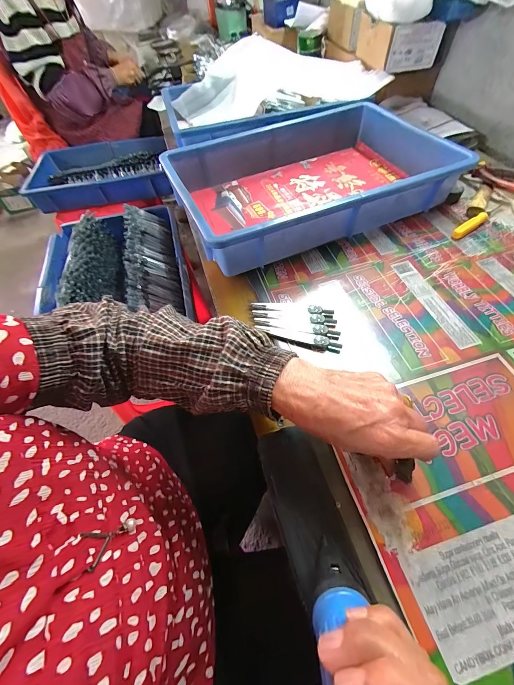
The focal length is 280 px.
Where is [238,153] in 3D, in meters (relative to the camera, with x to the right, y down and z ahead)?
(-0.035, -0.365, 0.549)

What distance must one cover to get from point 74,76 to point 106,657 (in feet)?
5.00

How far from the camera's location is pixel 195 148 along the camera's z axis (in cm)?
51.2

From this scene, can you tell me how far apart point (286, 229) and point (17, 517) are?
0.38m

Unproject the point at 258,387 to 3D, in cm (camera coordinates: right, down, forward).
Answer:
(0.1, 3.6, 23.2)

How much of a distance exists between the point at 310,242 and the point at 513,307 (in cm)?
27.4

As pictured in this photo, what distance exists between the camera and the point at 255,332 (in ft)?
0.86

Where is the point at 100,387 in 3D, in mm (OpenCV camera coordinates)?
(-149, 42, 271)

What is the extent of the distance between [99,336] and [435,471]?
334 millimetres

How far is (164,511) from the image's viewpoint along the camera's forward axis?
1.026 ft

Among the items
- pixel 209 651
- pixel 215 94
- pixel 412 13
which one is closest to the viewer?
pixel 209 651

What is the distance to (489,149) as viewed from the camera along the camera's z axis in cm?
59.3

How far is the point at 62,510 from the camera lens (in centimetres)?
21.8

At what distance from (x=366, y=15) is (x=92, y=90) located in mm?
1016

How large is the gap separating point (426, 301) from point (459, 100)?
555 mm

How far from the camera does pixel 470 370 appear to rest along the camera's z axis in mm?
318

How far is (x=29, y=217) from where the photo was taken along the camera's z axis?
69.43 inches

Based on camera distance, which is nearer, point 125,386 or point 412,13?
point 125,386

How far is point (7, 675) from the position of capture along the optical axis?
0.15 m

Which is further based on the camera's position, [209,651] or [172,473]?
[172,473]

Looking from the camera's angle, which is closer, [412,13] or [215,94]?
[412,13]

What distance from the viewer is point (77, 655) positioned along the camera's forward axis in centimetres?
17.4

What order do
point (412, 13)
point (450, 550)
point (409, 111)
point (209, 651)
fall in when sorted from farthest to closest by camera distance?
point (409, 111) > point (412, 13) > point (209, 651) > point (450, 550)
